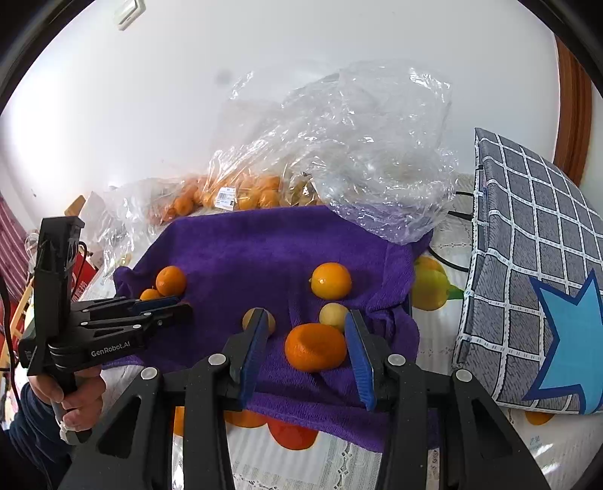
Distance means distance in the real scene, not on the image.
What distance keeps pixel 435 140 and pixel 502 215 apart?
0.097m

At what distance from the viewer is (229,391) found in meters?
0.066

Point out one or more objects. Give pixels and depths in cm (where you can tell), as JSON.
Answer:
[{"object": "grey checked cushion", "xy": [527, 287]}, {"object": "yellowish fruit", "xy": [271, 323]}, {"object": "tablecloth", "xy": [433, 287], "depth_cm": 19.4}]

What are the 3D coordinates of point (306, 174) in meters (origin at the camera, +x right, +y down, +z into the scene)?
(0.001, -0.112, 0.305)

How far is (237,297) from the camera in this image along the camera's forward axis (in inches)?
8.97

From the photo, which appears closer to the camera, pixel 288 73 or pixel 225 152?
pixel 288 73

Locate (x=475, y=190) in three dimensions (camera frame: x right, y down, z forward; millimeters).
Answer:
(195, -75, 208)

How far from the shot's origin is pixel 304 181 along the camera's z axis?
0.303 metres

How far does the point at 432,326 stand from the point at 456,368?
0.050 metres

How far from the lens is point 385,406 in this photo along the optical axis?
0.064 metres

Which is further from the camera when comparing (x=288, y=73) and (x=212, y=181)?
(x=212, y=181)

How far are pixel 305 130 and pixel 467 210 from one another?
0.252m

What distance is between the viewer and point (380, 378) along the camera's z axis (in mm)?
70

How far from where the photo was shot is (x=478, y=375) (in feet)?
0.349

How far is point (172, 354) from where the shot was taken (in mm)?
186

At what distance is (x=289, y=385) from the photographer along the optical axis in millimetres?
152

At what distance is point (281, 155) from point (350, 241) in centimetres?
19.3

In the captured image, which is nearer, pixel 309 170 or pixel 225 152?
pixel 309 170
